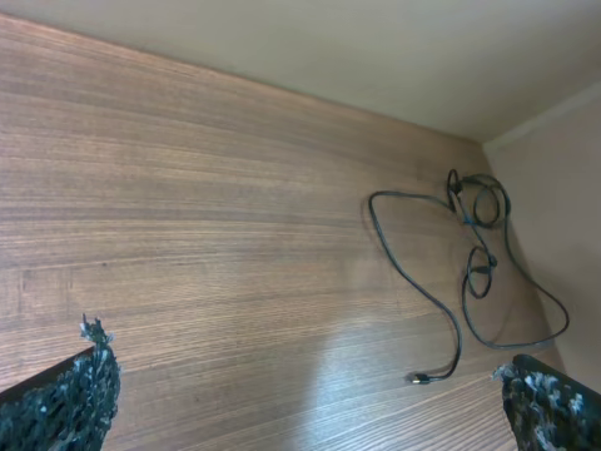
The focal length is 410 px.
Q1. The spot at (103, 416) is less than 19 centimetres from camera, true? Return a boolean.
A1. true

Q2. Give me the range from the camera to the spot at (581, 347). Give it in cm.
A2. 82.1 centimetres

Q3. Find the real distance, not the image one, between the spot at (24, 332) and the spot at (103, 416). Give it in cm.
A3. 32.6 centimetres

